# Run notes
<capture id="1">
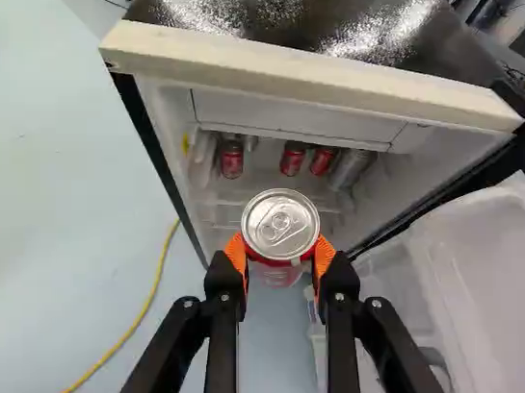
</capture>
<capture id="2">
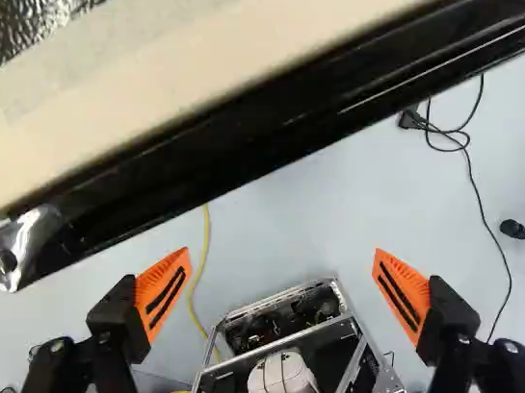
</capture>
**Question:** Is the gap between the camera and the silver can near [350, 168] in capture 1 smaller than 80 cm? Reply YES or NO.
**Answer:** YES.

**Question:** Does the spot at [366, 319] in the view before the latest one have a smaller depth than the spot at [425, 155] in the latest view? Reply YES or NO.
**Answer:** YES.

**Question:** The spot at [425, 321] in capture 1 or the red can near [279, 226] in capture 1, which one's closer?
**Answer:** The red can near [279, 226] in capture 1.

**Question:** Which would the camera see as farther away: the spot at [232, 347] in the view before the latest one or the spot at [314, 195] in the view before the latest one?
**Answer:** The spot at [314, 195] in the view before the latest one.

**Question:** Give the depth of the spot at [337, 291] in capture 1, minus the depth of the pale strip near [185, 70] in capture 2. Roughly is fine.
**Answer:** 3 cm.

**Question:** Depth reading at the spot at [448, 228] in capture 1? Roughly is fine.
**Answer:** 29 cm.

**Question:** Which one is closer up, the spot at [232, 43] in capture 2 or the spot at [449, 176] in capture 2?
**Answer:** The spot at [232, 43] in capture 2.

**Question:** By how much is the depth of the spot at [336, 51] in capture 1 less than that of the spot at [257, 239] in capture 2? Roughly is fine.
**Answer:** 69 cm.

